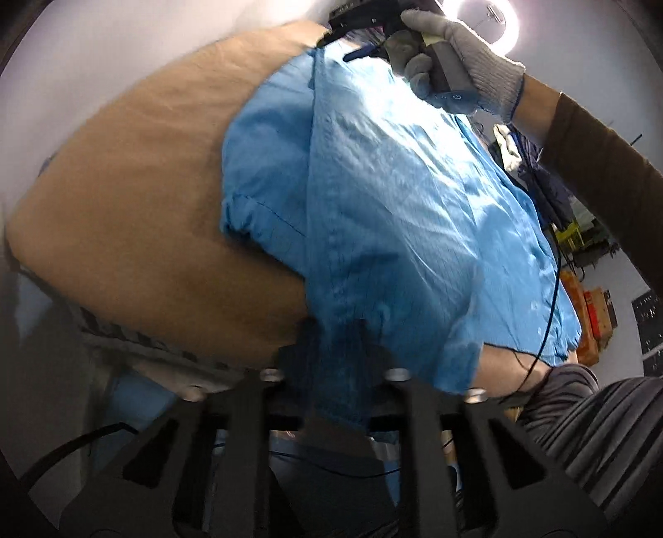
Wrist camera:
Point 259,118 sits 144mm from the camera.
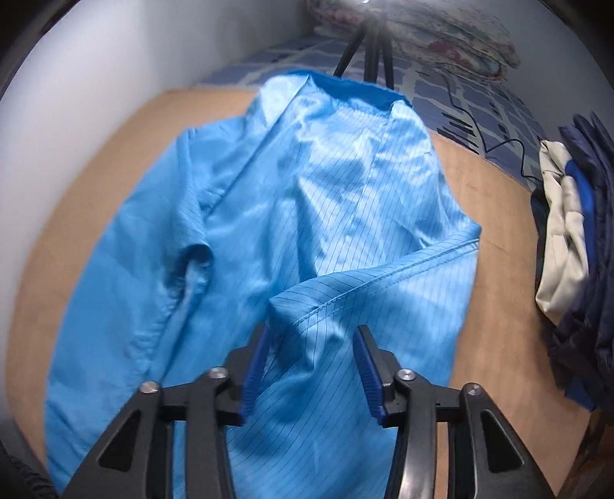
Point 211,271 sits 169mm from the camera.
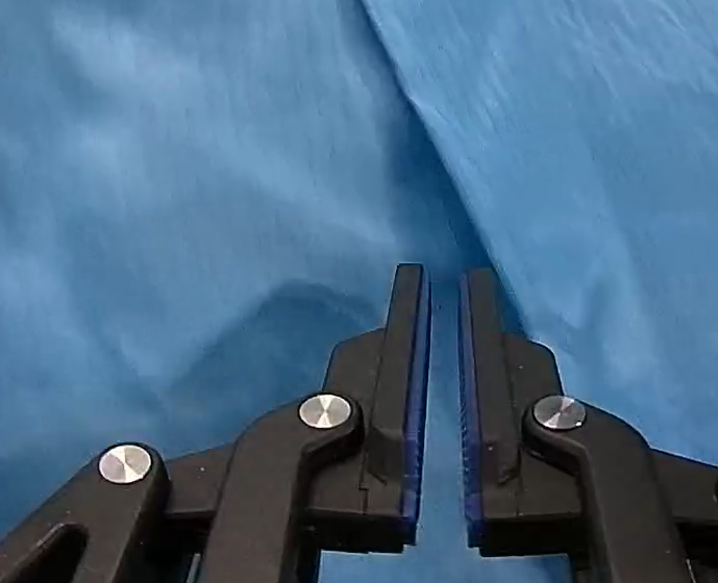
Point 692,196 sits 167mm from the camera.
